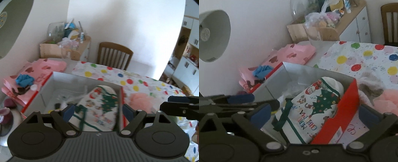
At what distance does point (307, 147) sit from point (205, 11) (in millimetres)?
691

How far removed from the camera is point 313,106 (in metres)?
0.313

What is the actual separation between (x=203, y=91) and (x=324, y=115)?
578mm

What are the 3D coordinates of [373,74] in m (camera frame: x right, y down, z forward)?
(0.230, -0.018, 0.389)

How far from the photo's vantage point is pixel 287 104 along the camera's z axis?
1.113 feet

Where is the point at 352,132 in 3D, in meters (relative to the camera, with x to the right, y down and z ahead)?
(0.131, 0.130, 0.313)

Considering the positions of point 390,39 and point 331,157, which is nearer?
point 331,157

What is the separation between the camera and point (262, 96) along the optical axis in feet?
1.492

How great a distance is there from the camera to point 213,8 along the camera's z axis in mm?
501

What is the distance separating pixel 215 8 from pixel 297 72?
0.499 m

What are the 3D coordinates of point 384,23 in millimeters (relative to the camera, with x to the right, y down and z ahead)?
(679, -461, 894)

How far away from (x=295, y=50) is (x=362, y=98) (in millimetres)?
441

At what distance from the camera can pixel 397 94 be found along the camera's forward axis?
0.240 meters

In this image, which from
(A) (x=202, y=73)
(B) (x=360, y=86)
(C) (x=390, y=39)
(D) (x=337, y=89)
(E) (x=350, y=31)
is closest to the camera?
(D) (x=337, y=89)

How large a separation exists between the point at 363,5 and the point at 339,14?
0.353m

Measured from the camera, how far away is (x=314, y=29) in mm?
636

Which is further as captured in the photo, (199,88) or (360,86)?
(199,88)

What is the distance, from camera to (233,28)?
0.604 metres

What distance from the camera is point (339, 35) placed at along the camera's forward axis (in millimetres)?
662

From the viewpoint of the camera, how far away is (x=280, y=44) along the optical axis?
838 millimetres

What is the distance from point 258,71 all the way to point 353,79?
0.451 m

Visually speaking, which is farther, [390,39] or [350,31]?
[390,39]

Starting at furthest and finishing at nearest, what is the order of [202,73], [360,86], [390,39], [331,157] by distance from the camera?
1. [390,39]
2. [202,73]
3. [360,86]
4. [331,157]
